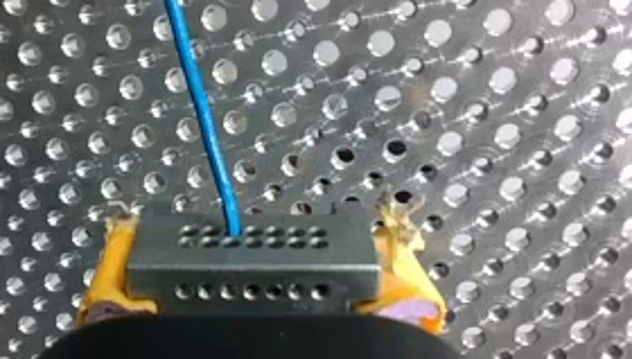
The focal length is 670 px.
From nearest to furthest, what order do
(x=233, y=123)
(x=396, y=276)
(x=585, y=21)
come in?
(x=396, y=276) → (x=585, y=21) → (x=233, y=123)

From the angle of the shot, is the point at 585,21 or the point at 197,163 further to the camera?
the point at 197,163

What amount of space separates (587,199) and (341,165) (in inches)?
3.54

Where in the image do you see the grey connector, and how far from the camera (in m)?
(249, 249), 0.117 m

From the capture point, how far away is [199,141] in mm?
272

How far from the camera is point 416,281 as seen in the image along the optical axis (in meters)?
0.122

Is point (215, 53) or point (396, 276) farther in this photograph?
point (215, 53)

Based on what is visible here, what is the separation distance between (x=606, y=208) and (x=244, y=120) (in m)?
0.138

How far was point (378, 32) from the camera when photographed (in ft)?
0.824

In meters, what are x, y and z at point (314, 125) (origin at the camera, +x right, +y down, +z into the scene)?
(-0.001, -0.021, 0.264)

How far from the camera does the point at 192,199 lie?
0.279 meters

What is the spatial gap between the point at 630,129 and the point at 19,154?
243mm

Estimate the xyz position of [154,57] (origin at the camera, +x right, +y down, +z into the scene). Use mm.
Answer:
(-64, -49, 266)

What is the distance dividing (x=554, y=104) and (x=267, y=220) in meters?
0.160

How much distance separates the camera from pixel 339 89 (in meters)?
0.259

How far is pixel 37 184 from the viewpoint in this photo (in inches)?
11.30

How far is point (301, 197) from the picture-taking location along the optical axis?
0.894 feet

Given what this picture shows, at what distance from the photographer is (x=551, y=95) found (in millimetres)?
250

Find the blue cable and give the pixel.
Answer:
(197, 95)
